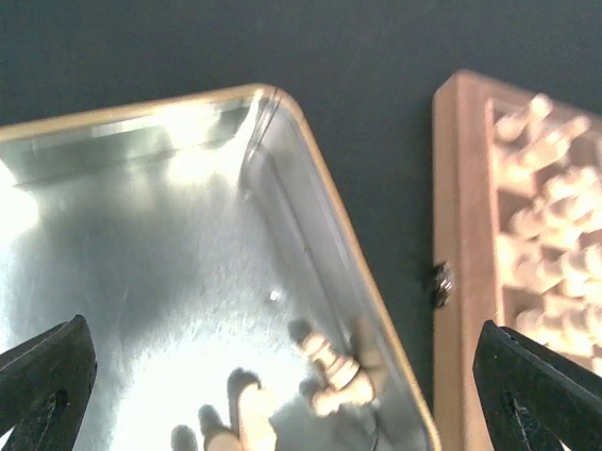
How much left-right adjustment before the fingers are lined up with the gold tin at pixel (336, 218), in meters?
The off-center distance of the gold tin at pixel (336, 218) from the gripper centerline is 0.022 metres right.

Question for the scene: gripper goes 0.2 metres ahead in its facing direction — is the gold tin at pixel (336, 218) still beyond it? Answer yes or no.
No

